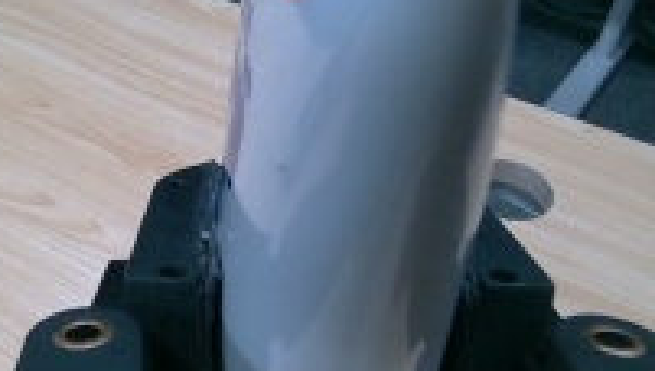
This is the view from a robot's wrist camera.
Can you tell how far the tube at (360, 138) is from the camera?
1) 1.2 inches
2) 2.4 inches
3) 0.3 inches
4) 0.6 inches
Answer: 2
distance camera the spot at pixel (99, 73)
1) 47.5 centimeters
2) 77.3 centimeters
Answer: 1
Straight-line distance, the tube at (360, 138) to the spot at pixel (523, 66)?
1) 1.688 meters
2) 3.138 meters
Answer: 1
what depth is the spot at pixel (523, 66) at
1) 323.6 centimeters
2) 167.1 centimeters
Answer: 2
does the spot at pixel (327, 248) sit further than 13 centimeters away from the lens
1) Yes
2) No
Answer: 2
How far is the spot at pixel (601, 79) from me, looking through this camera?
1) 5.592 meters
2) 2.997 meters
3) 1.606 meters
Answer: 3
